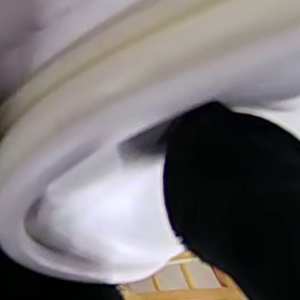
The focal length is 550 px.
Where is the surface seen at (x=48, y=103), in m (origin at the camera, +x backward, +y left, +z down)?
(-0.089, 0.016, -0.008)

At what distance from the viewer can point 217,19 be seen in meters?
0.085

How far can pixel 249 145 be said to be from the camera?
8.9cm

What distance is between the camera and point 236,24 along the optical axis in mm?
85

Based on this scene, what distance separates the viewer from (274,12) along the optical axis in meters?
0.084

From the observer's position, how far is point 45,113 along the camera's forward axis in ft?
0.290

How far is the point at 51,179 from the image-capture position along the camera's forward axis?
9.2 centimetres

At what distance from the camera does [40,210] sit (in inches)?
3.73

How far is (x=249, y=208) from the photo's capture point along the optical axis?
0.271 ft

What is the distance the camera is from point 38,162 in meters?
0.088

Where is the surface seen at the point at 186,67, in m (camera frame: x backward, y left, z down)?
(-0.086, -0.004, -0.012)
